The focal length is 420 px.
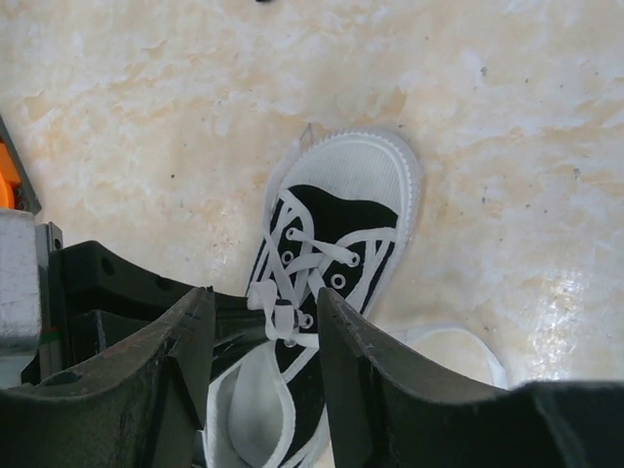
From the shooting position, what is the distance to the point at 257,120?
0.327 m

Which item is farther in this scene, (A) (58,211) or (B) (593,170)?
(A) (58,211)

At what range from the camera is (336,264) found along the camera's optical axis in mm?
251

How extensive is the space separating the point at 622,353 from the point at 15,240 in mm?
305

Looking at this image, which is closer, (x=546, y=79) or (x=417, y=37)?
(x=546, y=79)

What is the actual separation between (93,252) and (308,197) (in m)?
0.147

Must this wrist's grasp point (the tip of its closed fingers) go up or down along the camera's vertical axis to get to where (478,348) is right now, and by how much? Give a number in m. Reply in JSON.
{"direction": "down", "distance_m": 0.052}

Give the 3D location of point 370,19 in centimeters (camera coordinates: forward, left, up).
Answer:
(30.4, -4.1, 15.2)

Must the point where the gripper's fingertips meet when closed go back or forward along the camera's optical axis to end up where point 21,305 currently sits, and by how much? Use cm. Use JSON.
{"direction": "back", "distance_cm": 5.3}

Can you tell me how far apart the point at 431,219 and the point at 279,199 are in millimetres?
102

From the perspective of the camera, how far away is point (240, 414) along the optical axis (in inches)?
10.60

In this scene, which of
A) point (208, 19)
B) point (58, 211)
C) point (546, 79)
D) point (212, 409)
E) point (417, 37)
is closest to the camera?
point (212, 409)

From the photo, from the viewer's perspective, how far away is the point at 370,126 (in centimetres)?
30.2

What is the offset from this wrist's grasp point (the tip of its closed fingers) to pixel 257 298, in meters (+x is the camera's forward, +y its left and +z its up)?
(0.066, 0.011, -0.012)

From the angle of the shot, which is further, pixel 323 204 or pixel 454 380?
pixel 323 204

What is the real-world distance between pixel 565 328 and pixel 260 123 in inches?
9.72

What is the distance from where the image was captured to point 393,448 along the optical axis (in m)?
0.061

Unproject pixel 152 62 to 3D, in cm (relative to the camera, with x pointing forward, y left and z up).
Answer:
(35.8, 14.0, 15.0)

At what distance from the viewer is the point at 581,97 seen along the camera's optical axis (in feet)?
0.872

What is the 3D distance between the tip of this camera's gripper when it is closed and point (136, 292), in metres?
0.055

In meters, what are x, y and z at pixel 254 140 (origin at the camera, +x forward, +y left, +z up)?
(0.328, 0.045, 0.073)

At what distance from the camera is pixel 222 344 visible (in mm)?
204

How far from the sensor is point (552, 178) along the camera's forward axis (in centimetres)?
26.9

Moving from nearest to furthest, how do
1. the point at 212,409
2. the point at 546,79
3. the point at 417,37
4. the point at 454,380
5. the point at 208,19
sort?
the point at 454,380 → the point at 212,409 → the point at 546,79 → the point at 417,37 → the point at 208,19

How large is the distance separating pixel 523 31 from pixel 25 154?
443 millimetres

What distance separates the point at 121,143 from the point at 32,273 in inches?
11.79

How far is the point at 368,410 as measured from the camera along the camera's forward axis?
76mm
